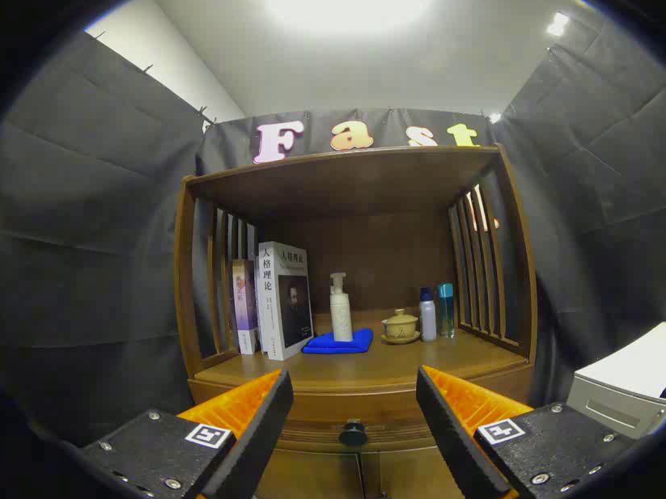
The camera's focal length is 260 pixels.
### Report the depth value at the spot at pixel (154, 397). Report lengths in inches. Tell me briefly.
The spot at pixel (154, 397) is at a depth of 25.2 inches.

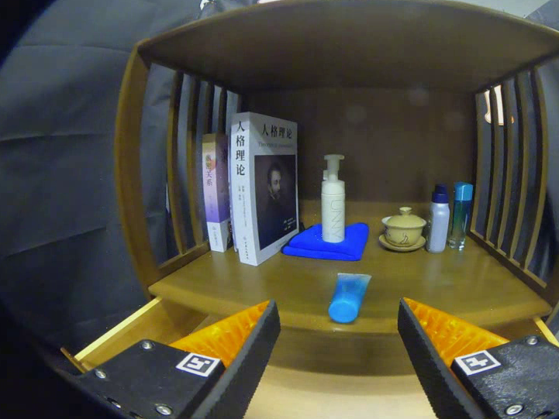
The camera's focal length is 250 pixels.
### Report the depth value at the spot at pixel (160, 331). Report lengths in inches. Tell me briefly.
The spot at pixel (160, 331) is at a depth of 11.6 inches.

